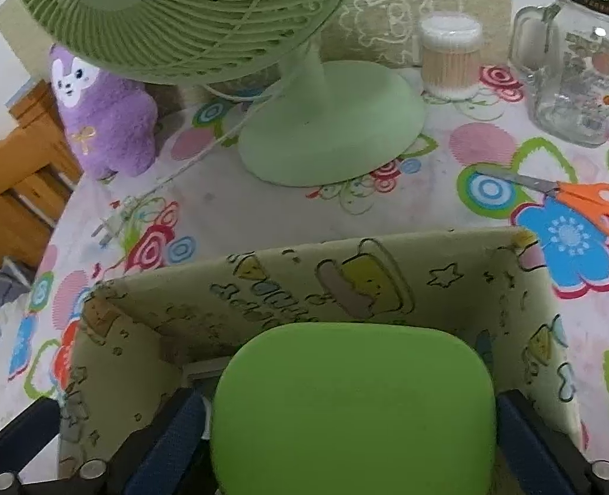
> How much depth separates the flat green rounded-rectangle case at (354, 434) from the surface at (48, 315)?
Around 21.4 cm.
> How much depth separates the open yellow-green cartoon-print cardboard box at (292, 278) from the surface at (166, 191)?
Around 20.4 cm.
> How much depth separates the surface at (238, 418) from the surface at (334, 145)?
Around 18.0 cm.
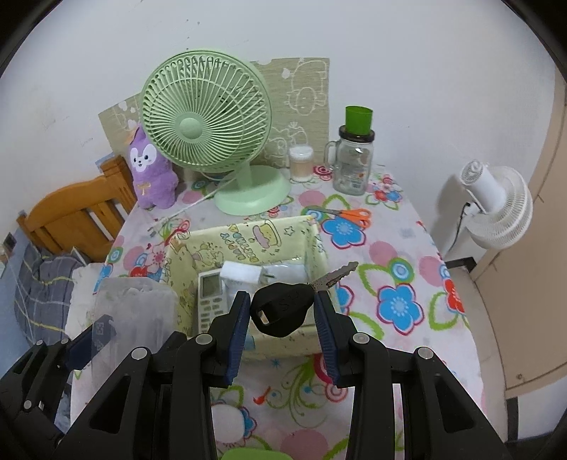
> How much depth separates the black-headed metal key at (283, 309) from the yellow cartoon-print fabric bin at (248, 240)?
Around 17.8 cm.
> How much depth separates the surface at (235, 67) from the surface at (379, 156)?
Around 33.4 cm.
